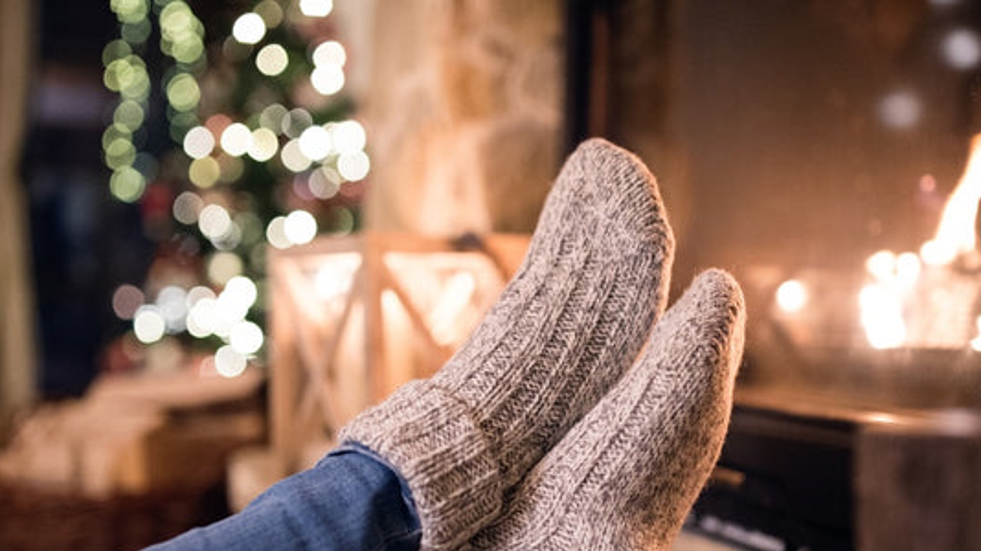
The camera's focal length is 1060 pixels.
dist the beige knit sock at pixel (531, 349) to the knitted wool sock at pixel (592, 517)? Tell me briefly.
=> Just about 0.124 m.
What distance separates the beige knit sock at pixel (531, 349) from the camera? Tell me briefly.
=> I'd estimate 0.716 m.
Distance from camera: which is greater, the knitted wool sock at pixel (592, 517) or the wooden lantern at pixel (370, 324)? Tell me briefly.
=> It would be the wooden lantern.
